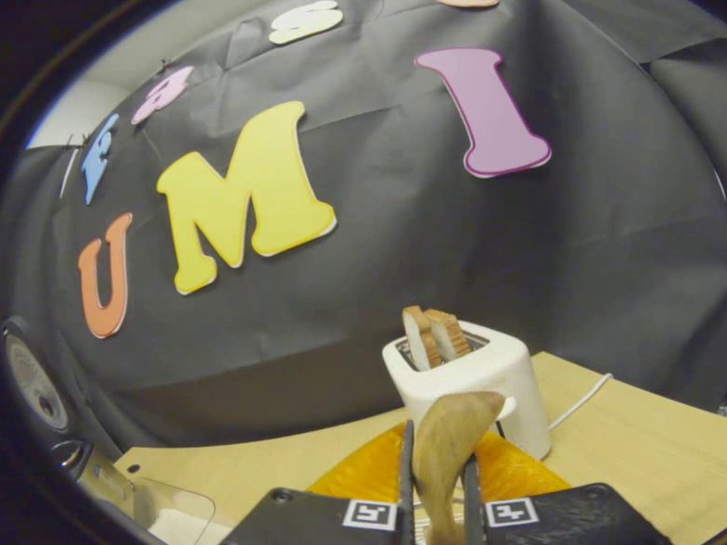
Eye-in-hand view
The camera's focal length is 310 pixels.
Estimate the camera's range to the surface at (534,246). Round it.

Close to 43 cm.

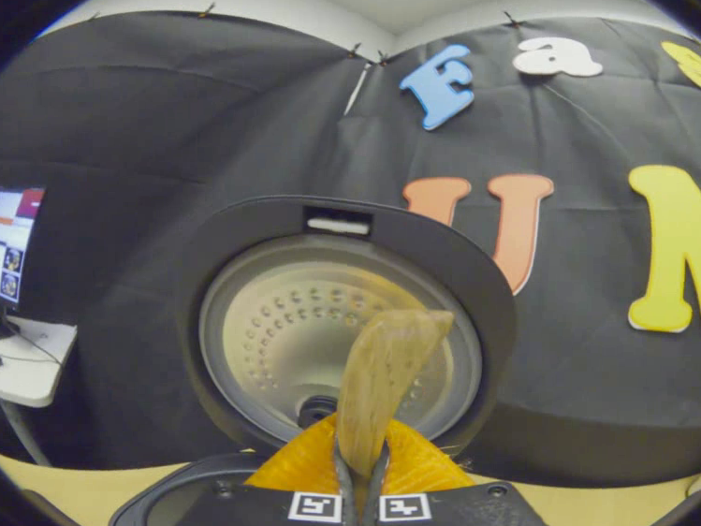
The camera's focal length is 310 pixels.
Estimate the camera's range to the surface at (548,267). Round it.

Close to 45 cm.

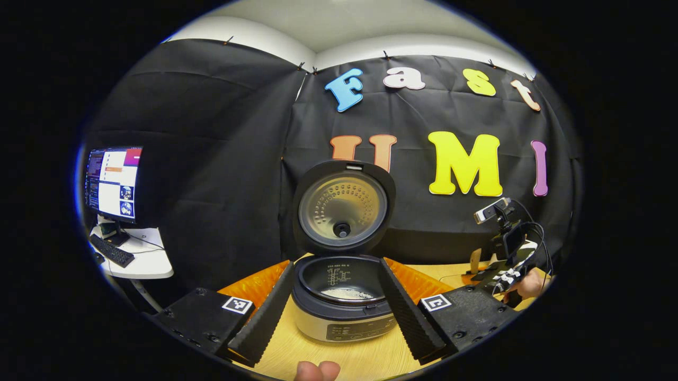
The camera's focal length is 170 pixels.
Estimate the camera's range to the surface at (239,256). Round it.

Close to 68 cm.

